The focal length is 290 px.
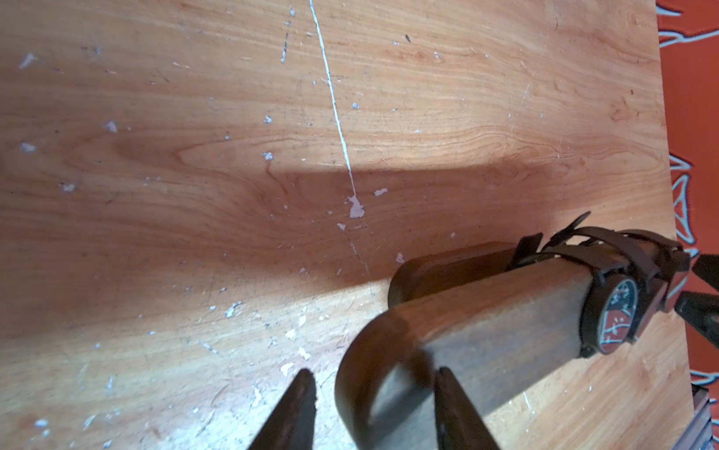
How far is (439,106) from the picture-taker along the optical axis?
215 mm

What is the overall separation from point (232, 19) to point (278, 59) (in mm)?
27

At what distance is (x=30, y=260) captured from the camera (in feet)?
0.386

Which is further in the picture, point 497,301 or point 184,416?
point 184,416

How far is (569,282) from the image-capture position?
13.6 cm

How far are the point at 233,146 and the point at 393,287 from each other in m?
0.120

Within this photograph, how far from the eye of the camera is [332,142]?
0.175m

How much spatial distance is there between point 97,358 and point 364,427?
0.115 metres

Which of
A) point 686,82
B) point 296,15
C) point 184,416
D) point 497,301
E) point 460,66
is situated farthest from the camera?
point 686,82

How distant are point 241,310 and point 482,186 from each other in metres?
0.193

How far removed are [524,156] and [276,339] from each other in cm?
24.8

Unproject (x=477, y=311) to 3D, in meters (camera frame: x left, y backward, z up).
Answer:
(-0.044, -0.108, -0.030)

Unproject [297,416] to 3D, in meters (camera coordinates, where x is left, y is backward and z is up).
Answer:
(0.016, -0.077, -0.046)

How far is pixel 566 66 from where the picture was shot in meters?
0.299

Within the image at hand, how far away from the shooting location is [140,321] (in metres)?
0.133

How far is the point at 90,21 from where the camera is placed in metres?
0.126

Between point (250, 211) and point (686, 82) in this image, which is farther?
point (686, 82)

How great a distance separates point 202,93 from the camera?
0.474 feet

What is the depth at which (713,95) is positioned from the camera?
0.436 meters

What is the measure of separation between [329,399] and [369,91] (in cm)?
17.6

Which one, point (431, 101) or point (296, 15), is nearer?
point (296, 15)

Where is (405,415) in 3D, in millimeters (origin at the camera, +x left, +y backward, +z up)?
(-15, -94, -56)

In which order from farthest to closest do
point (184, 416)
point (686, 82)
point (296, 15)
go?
point (686, 82) → point (296, 15) → point (184, 416)
